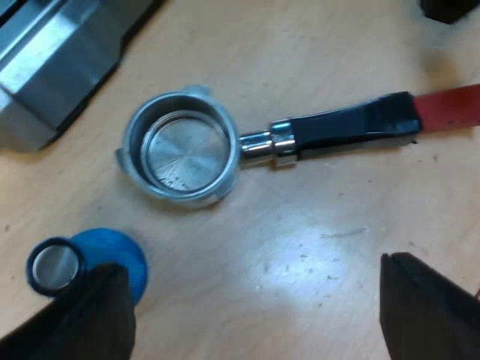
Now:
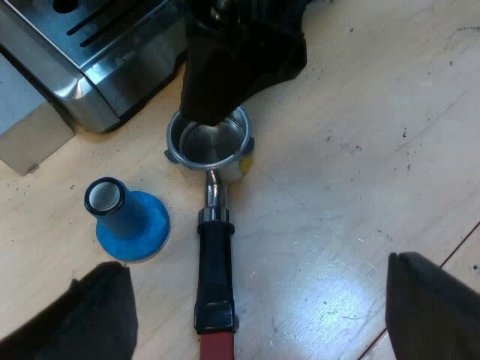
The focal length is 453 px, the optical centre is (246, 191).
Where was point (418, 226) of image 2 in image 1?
[456, 231]
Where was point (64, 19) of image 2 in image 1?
out of view
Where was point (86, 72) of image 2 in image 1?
[0, 75]
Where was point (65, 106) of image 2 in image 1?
out of view
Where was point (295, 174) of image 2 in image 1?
[298, 180]
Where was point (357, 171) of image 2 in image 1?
[375, 168]
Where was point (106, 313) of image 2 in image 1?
on the gripper
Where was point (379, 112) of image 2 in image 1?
[393, 87]
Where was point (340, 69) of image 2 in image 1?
[338, 34]
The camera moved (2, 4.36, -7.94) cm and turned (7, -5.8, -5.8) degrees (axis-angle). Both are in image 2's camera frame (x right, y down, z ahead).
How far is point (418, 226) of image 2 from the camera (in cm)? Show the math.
Same point in image 1: (456, 231)
Lens distortion: small
With the camera's turn undone = (456, 231) rotated by (-7, 5.8, 5.8) degrees = (512, 317)
Disparity in x = 512 - 418 = 94 px
Pixels from centre = 512 - 246 = 266 px
Depth = (focal length · move right - pixels from centre · move ahead) / disparity = (453 · 2 - 266 · (-7.94)) / 94 = (906 - (-2112.04)) / 94 = 3018.04 / 94 = 32.1 cm
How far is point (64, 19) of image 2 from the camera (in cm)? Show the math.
Same point in image 1: out of view, so can't triangulate
Depth by eye ≈ 33.0 cm
